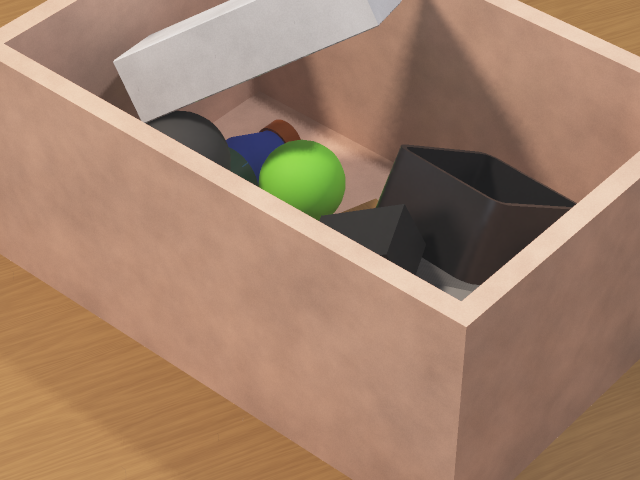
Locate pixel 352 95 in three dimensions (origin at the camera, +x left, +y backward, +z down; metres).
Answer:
(-0.023, -1.374, -0.101)

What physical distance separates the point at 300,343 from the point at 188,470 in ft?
0.362

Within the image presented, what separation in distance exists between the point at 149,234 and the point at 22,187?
117mm

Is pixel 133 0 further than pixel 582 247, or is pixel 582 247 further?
pixel 133 0

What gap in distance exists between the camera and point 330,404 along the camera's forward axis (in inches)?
44.68

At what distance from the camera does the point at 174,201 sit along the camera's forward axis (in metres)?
1.136

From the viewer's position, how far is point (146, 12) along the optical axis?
1296mm

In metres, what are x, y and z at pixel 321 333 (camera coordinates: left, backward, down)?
(-0.001, -1.104, 0.053)

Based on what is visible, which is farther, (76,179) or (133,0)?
(133,0)

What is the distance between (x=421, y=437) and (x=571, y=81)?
0.268 m

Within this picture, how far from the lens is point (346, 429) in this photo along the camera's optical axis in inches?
44.77

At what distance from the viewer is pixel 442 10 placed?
1.269m

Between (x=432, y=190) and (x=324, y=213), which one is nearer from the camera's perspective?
(x=432, y=190)

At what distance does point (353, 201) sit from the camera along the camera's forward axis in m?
1.349

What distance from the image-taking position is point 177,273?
46.19 inches

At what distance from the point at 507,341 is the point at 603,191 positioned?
0.106m

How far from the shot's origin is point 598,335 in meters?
1.165

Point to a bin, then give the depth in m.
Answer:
(466, 214), 1.134 m
